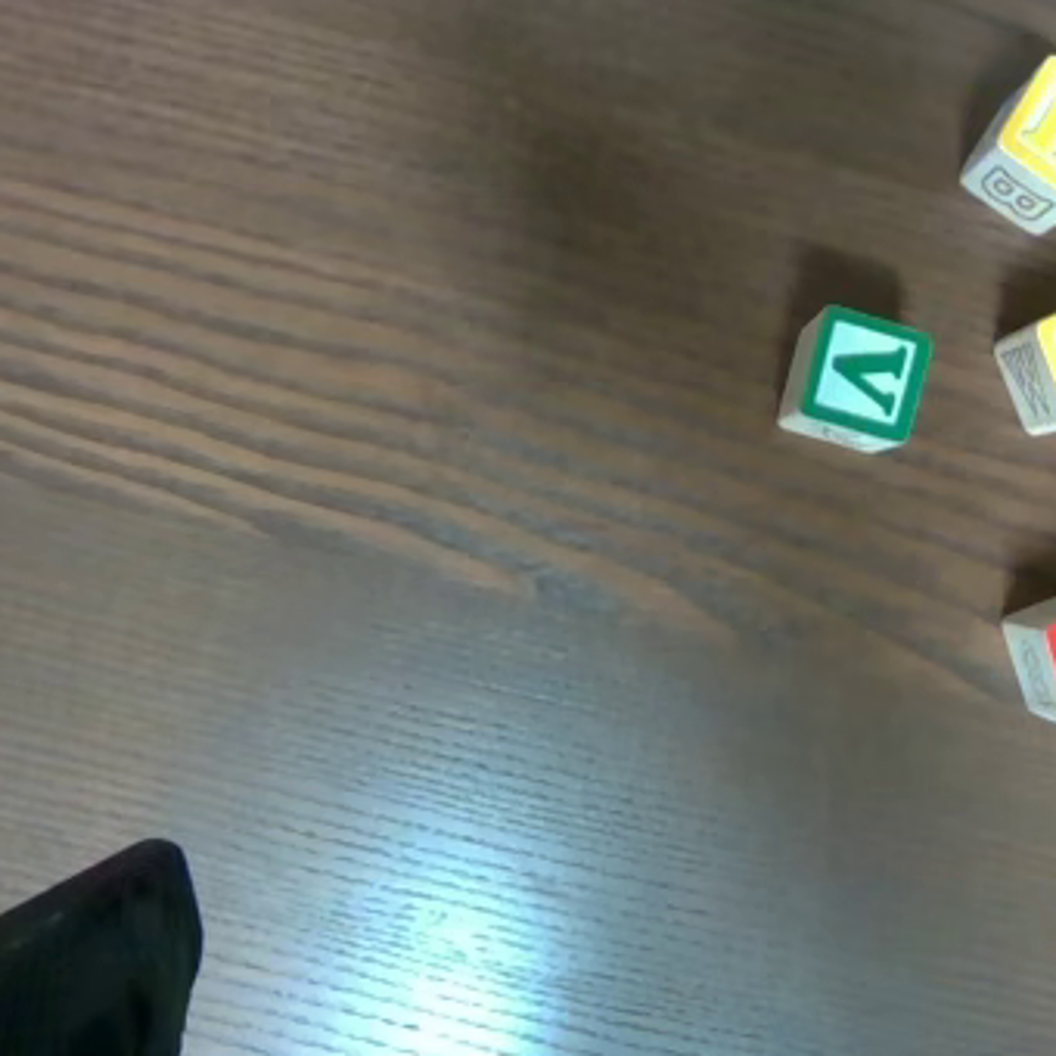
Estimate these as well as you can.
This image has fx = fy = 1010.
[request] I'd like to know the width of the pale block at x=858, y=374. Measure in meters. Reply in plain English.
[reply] The pale block at x=858, y=374 is approximately 0.034 meters in width.
